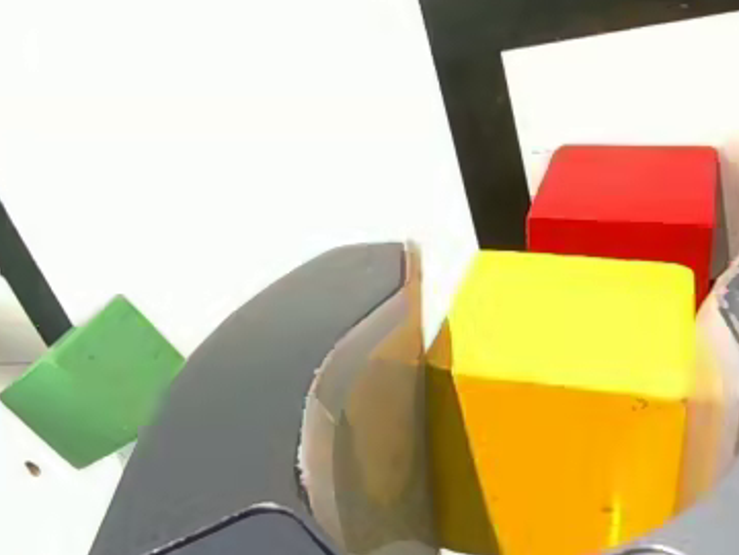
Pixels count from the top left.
**Let me know the depth of point (187, 208).
[A] 10in
[B] 7in
[C] 3in
[D] 5in**
A

**please estimate depth for point (23, 416)
[A] 17in
[B] 25in
[C] 11in**
C

**Camera-to-point (15, 163) range?
[A] 22in
[B] 6in
[C] 11in**
C

**how far away is point (310, 19) from the camera in this shot
[A] 8in
[B] 6in
[C] 3in
[D] 4in**
A

**depth from camera for point (187, 46)
[A] 9in
[B] 13in
[C] 6in**
A

